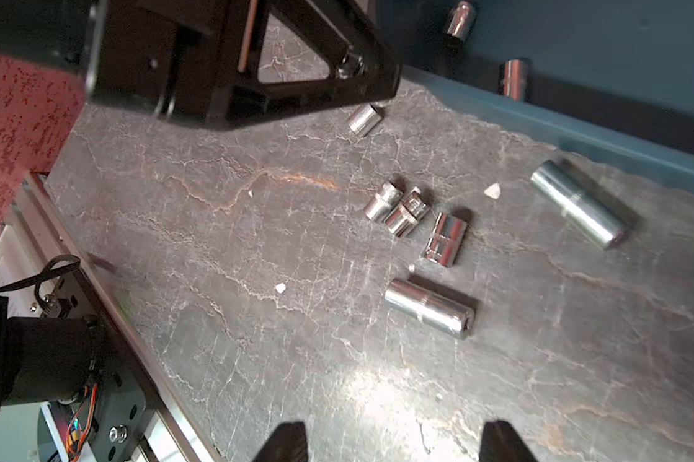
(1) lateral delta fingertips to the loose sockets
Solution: Should be 2.3 cm to the right.
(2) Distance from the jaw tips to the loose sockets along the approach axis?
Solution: Approximately 11.4 cm.
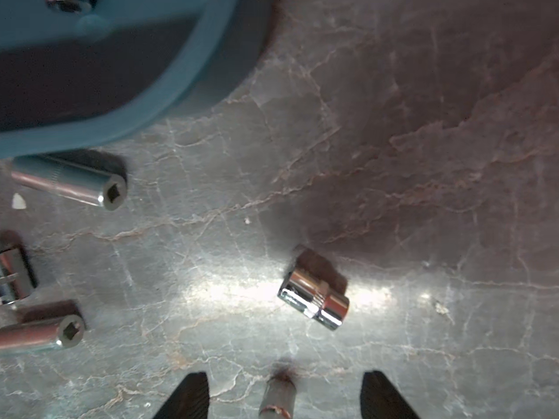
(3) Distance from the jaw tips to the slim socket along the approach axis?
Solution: Approximately 2.4 cm.
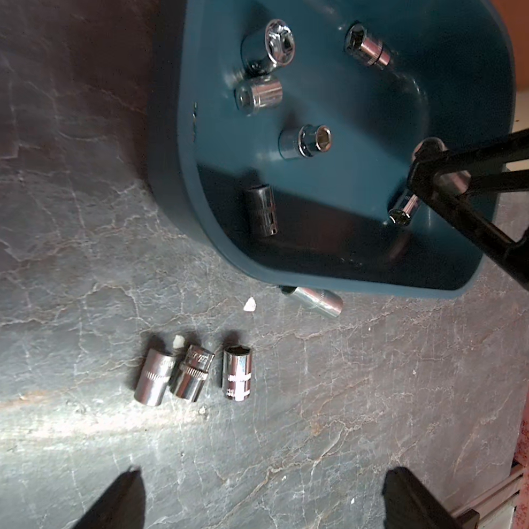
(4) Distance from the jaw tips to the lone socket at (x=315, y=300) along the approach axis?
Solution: Approximately 13.8 cm.
